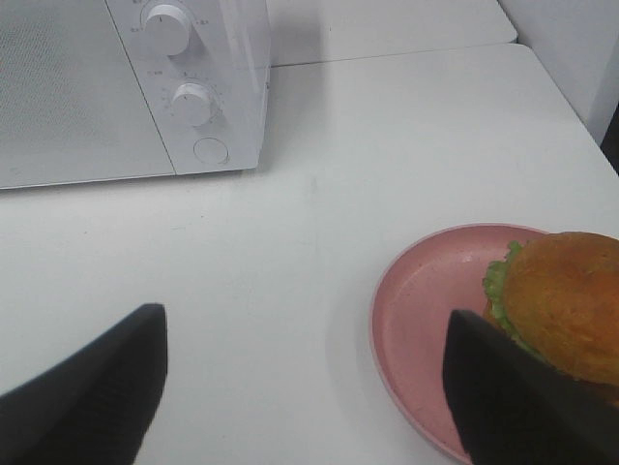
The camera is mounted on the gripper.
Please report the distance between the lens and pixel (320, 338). Somewhere near 40.0 cm.
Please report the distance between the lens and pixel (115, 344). Somewhere near 9.1 cm.
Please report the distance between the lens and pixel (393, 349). Somewhere near 38.5 cm.
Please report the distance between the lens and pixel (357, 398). Somewhere near 36.3 cm.
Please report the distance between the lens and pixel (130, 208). Somewhere near 52.8 cm.
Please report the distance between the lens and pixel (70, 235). Somewhere near 51.0 cm.
